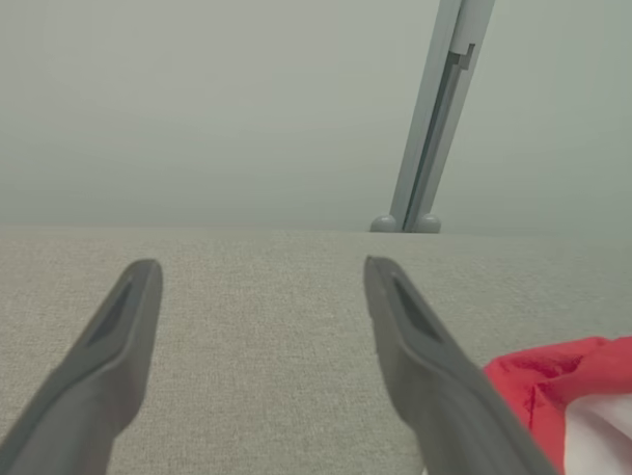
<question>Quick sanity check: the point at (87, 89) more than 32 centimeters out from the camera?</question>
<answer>Yes.</answer>
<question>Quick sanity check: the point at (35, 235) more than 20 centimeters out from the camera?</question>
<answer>Yes.</answer>
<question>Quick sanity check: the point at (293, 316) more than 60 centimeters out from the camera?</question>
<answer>No.</answer>
